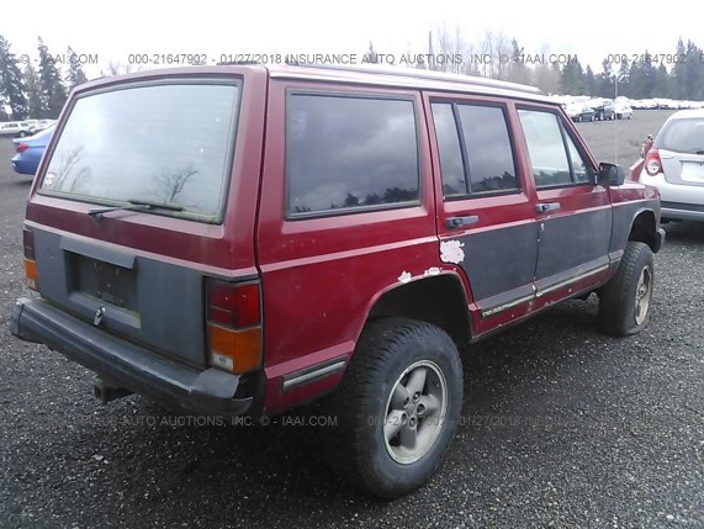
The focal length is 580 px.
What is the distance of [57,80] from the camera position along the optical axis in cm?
5420

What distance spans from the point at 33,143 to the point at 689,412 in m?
13.8

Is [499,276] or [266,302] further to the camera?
[499,276]

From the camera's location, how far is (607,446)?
311cm

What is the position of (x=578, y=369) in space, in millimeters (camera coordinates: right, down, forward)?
(1618, 747, 4101)

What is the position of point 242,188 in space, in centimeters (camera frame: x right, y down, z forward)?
(-40, -28, 211)

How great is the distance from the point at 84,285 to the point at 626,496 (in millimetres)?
2716

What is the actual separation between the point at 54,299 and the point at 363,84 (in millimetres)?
1804

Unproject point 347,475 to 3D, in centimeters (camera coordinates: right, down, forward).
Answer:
(-2, 93, 254)

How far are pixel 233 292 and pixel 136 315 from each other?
0.62 metres

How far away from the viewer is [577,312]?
17.2ft

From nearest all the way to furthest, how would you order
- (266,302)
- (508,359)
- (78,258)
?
1. (266,302)
2. (78,258)
3. (508,359)

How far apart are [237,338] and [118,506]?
45.8 inches

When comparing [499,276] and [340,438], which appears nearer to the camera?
[340,438]

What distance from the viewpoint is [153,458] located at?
298 centimetres

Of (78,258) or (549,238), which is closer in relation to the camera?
(78,258)

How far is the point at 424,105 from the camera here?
285 centimetres

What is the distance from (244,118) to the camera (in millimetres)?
2167

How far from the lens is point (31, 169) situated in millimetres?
12961

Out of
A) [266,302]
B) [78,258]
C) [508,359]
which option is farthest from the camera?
[508,359]

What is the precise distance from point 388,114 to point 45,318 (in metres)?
1.91

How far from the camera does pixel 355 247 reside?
7.91 feet

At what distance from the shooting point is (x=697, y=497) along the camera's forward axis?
2.68 metres
